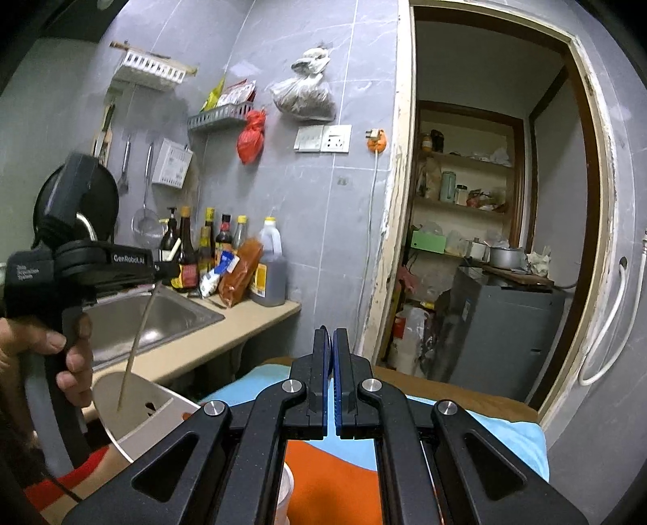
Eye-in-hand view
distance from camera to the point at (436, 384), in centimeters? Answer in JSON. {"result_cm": 38.3}
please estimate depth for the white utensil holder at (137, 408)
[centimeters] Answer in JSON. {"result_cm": 15.6}
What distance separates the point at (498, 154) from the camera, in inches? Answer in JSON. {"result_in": 55.8}
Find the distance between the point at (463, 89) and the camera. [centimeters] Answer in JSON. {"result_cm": 135.9}
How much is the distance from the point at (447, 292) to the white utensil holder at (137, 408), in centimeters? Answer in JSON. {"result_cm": 163.5}
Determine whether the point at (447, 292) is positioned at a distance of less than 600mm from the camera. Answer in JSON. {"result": false}
